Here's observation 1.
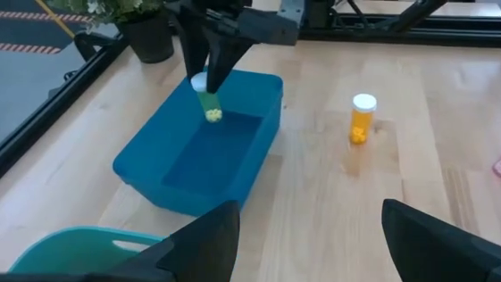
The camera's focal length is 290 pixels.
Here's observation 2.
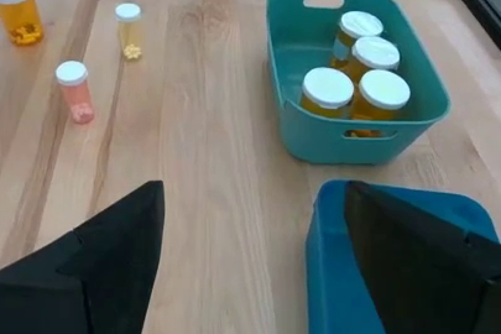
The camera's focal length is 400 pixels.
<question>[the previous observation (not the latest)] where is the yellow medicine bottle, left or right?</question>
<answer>right</answer>
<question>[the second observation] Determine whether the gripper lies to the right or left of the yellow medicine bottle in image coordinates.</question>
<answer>left</answer>
